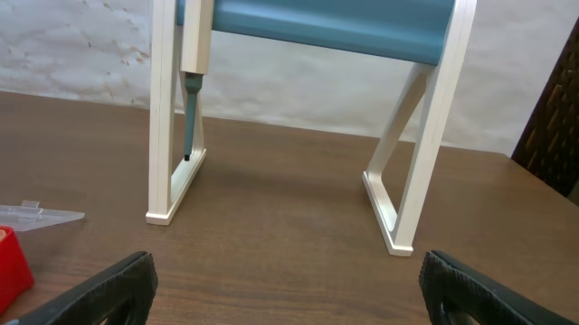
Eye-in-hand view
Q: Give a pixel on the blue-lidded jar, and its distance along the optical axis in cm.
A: I don't see any blue-lidded jar in this image.
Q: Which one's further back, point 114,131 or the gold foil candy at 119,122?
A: I can't find the gold foil candy in this picture.
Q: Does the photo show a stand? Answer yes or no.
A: yes
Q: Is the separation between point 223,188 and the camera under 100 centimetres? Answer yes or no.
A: yes
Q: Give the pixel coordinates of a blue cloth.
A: I can't find the blue cloth in this picture.
